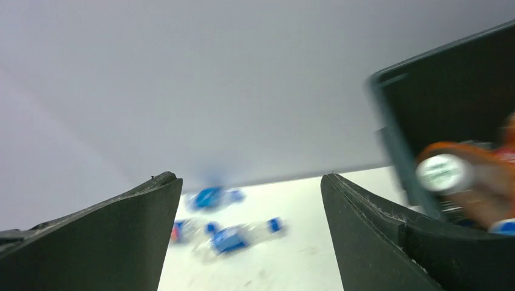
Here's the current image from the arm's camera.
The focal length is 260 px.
the blue label at (228,240) measured width (mm) = 73
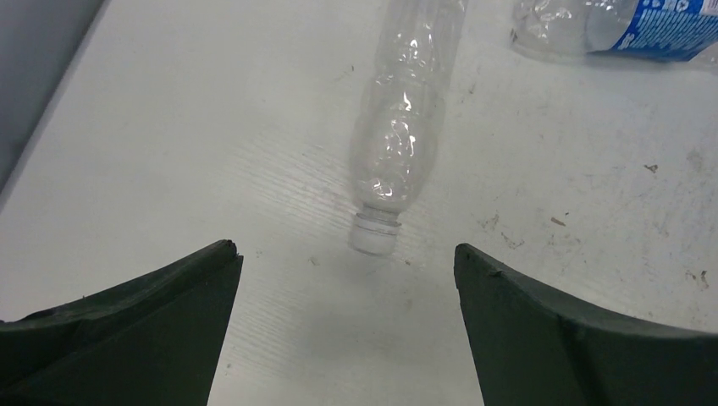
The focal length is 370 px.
the white cap measured width (mm) = 35
